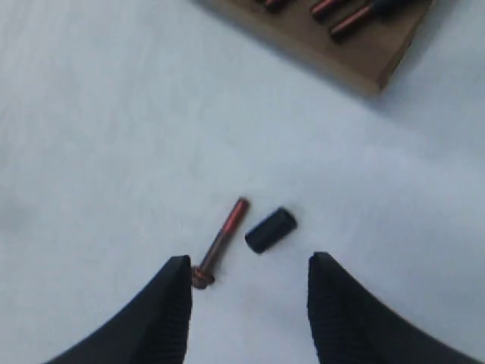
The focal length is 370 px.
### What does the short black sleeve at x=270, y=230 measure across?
0.7 inches.

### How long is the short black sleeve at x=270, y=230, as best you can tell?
1.5 inches.

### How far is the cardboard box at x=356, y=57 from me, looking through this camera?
9.4 inches.

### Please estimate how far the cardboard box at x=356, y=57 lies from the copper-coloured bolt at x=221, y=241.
6.1 inches.

